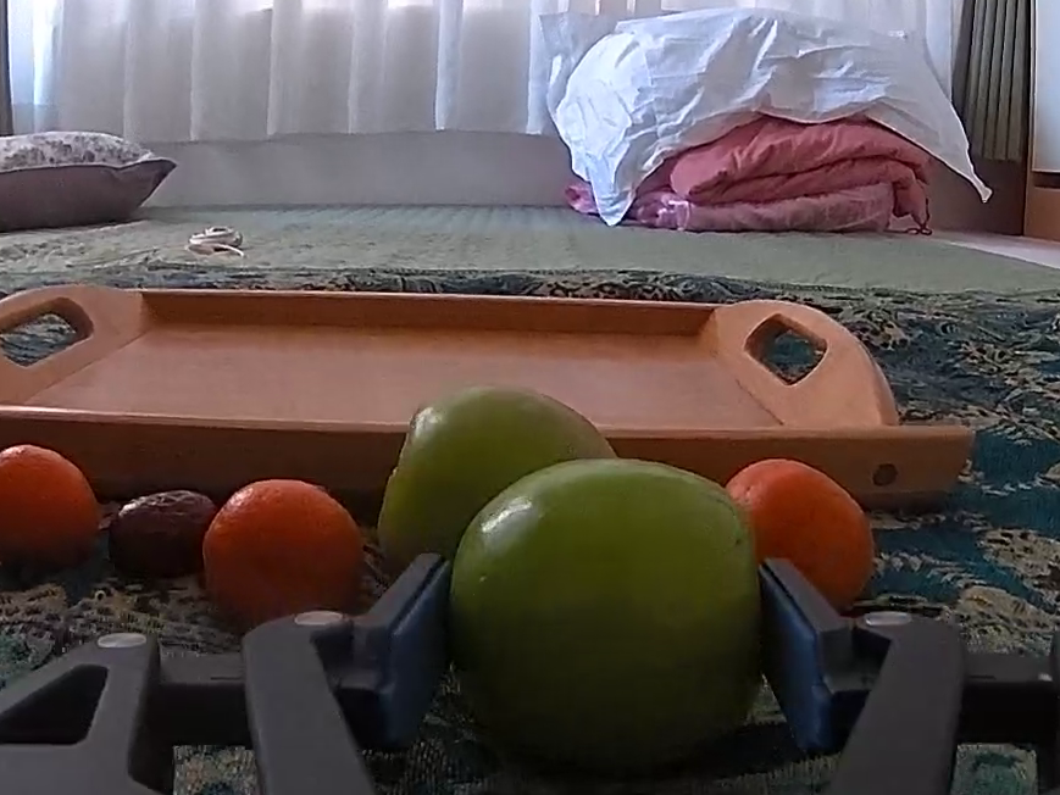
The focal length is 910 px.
A grasp on the green apple requires a jaw opening of about 0.041 m.
